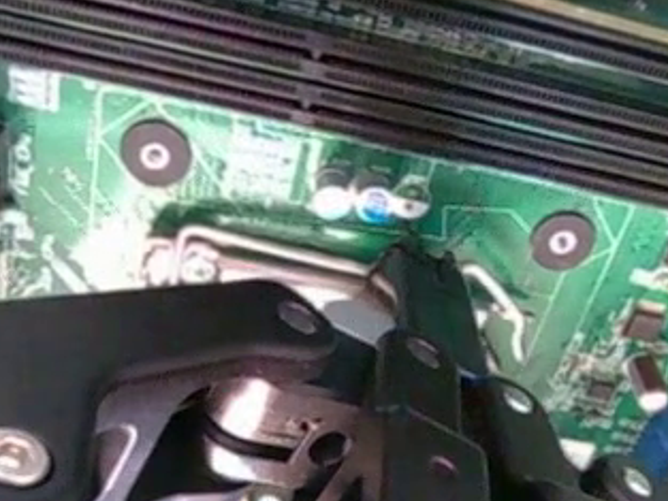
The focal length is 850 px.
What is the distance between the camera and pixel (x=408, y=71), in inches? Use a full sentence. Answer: The camera is separated from pixel (x=408, y=71) by 5.4 inches.
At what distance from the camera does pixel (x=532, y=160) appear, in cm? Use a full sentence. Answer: Seen from the camera, pixel (x=532, y=160) lies at a depth of 14.5 centimetres.
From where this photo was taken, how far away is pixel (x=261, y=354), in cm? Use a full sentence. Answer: Pixel (x=261, y=354) has a depth from the camera of 10.2 centimetres.
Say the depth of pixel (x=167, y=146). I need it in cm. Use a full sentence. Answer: Along the camera's viewing axis, pixel (x=167, y=146) is 15.0 centimetres out.
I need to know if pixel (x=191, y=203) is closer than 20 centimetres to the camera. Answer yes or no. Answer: yes
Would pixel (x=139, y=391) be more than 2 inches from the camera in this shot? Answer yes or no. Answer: yes
